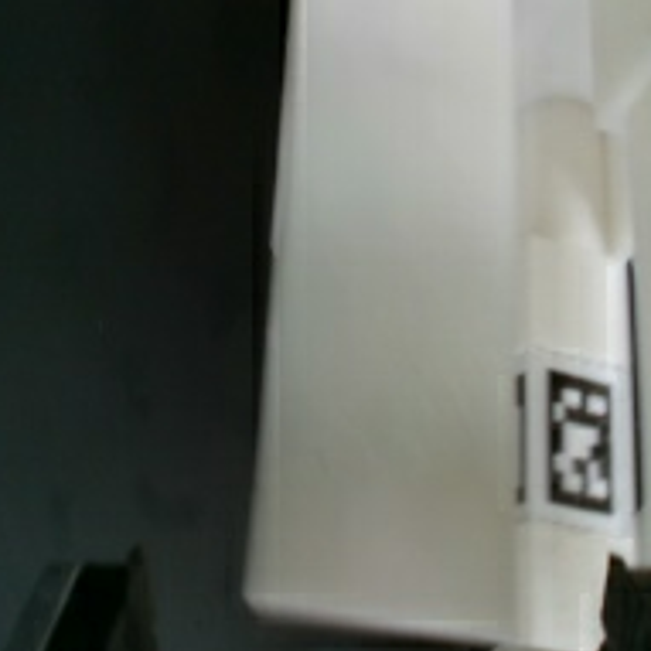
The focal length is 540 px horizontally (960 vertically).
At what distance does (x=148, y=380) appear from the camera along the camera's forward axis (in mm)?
189

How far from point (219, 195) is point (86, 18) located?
0.05 m

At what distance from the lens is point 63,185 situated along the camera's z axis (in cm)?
17.6

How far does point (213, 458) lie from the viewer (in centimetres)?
19.6

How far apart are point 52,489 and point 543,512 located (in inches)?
6.40

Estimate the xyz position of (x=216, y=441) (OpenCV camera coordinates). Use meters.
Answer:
(-0.039, 0.023, 0.195)

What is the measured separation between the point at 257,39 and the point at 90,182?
0.06 m

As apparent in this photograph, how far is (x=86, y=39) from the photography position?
17.0cm

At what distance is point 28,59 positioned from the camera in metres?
0.17

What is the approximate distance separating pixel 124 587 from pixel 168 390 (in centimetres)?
11.8

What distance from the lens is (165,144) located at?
17.7 cm

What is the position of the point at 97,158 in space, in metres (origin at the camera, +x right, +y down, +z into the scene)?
(-0.074, -0.030, 0.176)

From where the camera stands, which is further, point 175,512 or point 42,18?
point 175,512

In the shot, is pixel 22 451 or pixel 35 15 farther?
pixel 22 451

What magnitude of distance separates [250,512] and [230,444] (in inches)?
0.67

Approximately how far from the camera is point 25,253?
17.9 centimetres

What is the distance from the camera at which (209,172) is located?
179 mm

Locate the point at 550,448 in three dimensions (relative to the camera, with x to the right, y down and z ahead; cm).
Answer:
(6.2, 1.9, 14.7)

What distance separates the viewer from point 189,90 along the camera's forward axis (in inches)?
6.87

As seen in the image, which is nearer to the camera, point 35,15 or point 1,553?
point 35,15
